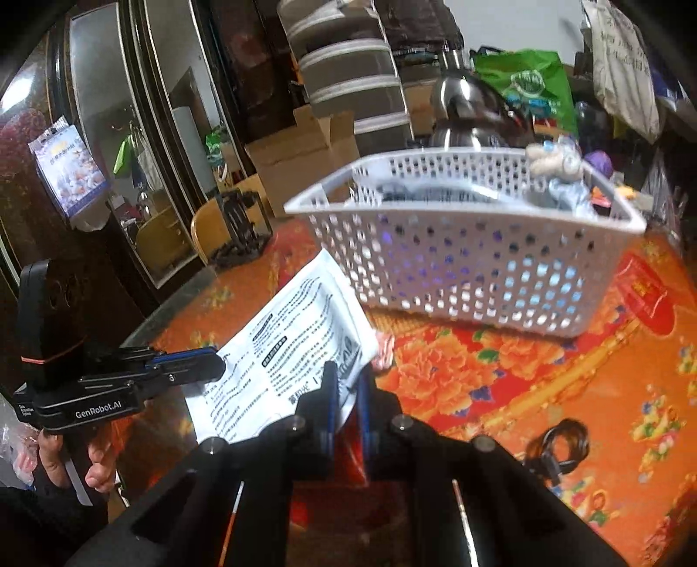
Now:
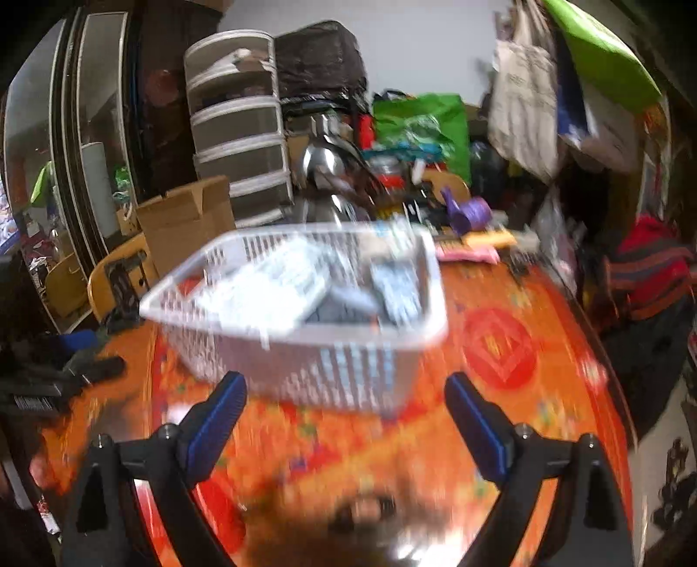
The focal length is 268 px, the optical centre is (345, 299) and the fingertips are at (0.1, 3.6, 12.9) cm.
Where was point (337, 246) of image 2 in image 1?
[496, 167]
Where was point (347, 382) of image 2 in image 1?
[542, 288]
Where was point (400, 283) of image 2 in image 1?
[577, 194]
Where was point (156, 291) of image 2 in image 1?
[304, 195]
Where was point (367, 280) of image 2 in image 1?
[535, 197]
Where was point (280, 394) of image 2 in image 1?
[452, 314]
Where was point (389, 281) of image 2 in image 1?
[566, 190]
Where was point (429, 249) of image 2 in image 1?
[593, 170]
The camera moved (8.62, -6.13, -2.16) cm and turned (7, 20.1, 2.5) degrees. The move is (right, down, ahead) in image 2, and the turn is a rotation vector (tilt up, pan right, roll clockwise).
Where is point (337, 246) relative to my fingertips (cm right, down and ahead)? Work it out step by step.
Match in image 1: (496, 167)
Lens distortion: too large to triangulate
Depth by eye: about 36.0 cm
Right of the camera = (x - centre x) * depth / focal length = (337 - 345) * 36.0 / 268 = -1.1 cm
Down from the camera = (y - centre y) * depth / focal length = (246 - 299) * 36.0 / 268 = -7.1 cm
Offset = (right, down, depth) - fingertips = (-1.1, -7.1, 36.0) - (0.1, 3.6, 12.9) = (-1.2, -10.7, 23.1) cm
Would closing now pinch that exact spot? no
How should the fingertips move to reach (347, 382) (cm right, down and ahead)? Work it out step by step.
Match in image 1: (542, 288)
Lens distortion: too large to triangulate
Depth by eye: about 20.9 cm
Right of the camera: about 0.2 cm
Down from the camera: about 6.7 cm
Offset = (right, down, depth) - fingertips = (0.2, 6.7, 20.9) - (0.1, 3.6, 12.9) = (0.1, 3.1, 8.0) cm
Would closing now pinch that exact spot? no
